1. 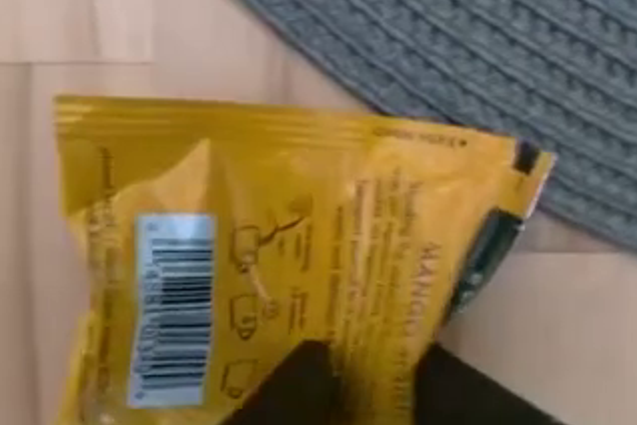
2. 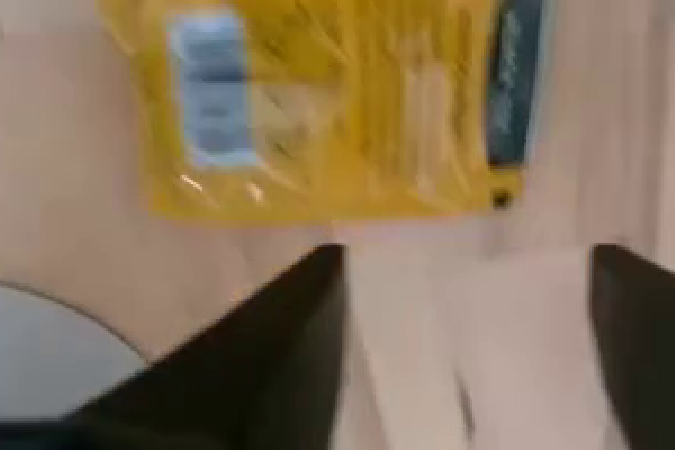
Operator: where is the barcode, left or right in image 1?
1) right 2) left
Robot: 2
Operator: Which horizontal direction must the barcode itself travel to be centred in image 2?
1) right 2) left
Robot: 1
